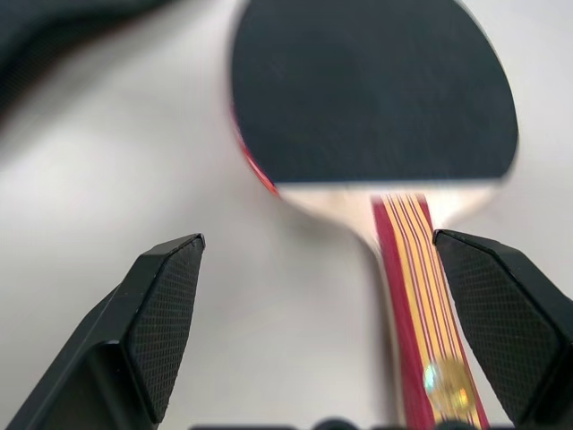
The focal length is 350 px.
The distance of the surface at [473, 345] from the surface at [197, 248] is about 7.6 centimetres.
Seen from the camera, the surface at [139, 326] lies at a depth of 6.3 centimetres.
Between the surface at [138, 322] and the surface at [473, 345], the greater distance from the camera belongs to the surface at [473, 345].
